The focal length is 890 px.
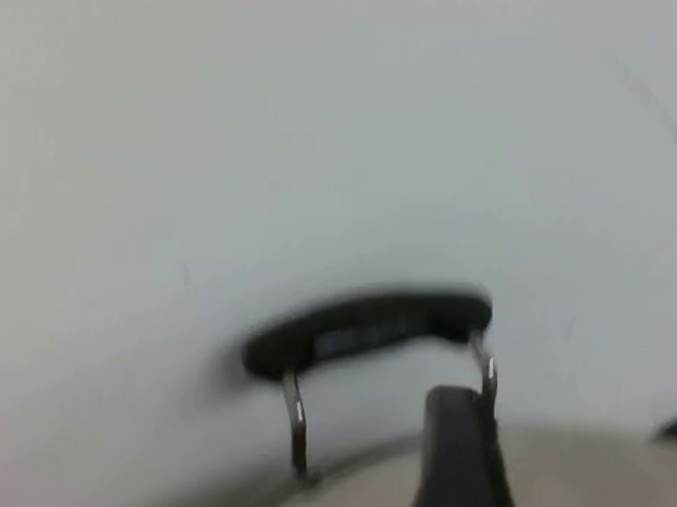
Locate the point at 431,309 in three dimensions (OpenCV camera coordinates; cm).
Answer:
(3.0, 1.8, 29.4)

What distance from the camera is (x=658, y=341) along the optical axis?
386 millimetres

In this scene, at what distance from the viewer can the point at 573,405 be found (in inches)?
14.98

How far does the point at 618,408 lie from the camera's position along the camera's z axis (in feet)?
1.308

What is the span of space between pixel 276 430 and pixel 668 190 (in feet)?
0.561

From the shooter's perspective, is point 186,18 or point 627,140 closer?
point 186,18

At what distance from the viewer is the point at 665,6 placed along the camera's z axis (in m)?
0.299

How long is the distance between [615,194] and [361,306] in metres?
0.109

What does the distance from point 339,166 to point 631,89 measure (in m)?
0.113

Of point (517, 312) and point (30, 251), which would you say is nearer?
point (30, 251)

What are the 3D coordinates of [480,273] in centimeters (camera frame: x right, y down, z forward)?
(4.9, 0.7, 31.3)

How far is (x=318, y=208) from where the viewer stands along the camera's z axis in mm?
267

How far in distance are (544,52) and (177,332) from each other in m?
0.143

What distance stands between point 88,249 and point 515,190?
0.470 feet

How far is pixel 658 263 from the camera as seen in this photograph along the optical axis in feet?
1.180

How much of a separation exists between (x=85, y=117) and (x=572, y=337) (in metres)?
0.216

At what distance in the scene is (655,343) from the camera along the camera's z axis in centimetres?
38.6

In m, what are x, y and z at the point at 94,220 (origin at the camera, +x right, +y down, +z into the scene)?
(-0.065, -0.009, 0.235)

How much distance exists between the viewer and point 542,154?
302 mm

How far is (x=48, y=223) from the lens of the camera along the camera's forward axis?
22.9 cm

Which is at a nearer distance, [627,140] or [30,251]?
[30,251]
